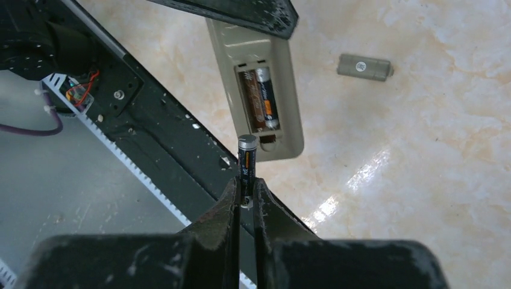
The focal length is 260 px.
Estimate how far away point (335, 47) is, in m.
0.306
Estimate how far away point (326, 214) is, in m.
0.340
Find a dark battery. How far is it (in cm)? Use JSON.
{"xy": [247, 141], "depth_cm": 13.3}
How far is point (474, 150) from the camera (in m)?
0.290
